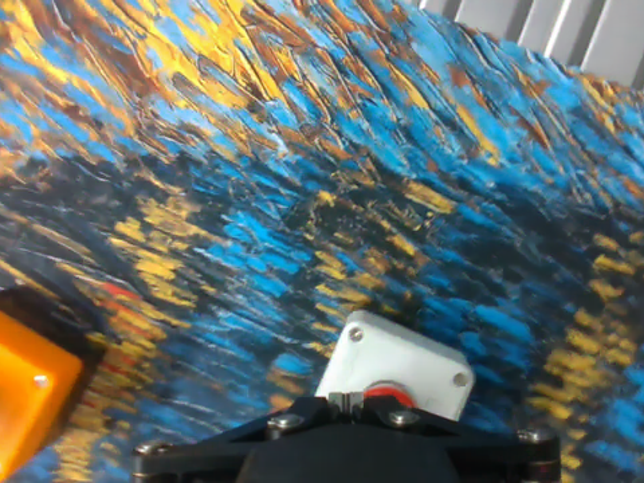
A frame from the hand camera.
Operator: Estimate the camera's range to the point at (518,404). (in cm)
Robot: 31.6
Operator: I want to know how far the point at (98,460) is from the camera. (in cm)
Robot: 34.0
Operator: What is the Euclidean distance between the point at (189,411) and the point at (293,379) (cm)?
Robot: 5.9
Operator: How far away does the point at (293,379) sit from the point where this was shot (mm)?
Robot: 326
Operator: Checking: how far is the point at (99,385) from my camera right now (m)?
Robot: 0.335
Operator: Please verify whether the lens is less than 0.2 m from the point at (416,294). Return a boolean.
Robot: False
